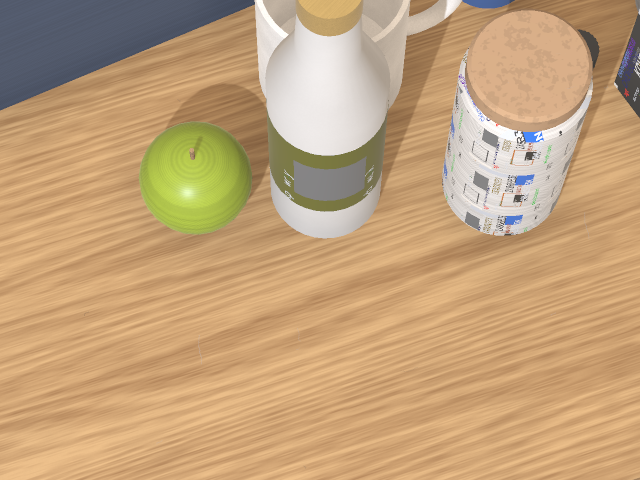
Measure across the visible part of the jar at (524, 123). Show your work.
Real span ≈ 6.3 cm
Endpoints: (452, 111), (579, 133)
Span in the image = √((579 - 452)² + (133 - 111)²) = 129 px
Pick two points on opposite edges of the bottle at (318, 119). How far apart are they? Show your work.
Real span ≈ 5.8 cm
Endpoints: (267, 119), (386, 119)
Span in the image = 386 - 267 = 119 px
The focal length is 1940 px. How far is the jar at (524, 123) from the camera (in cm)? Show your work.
Distance = focal length × real span / span in the image = 1940 × 6.3 / 129 = 94.7 cm
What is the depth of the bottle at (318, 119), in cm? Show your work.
Distance = focal length × real span / span in the image = 1940 × 5.8 / 119 = 94.6 cm
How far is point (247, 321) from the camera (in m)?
1.033
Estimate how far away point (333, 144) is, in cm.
92.9
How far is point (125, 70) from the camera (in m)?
1.084
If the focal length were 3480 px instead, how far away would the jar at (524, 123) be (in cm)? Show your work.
Distance = focal length × real span / span in the image = 3480 × 6.3 / 129 = 170.0 cm
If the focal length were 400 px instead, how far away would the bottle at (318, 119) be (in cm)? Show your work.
Distance = focal length × real span / span in the image = 400 × 5.8 / 119 = 19.5 cm
